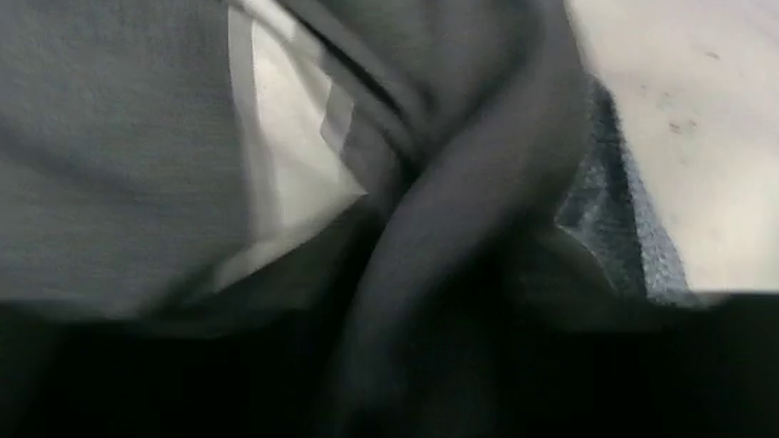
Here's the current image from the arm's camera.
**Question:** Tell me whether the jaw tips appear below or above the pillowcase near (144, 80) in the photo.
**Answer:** The jaw tips appear below the pillowcase near (144, 80) in the photo.

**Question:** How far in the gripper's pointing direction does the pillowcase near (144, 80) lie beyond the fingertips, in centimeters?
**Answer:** 0.9 centimeters.

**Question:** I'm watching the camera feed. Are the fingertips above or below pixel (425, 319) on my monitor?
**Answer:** In the shot, the fingertips are above pixel (425, 319).

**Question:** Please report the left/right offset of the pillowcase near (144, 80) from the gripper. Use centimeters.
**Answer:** Close to 6.4 centimeters to the left.

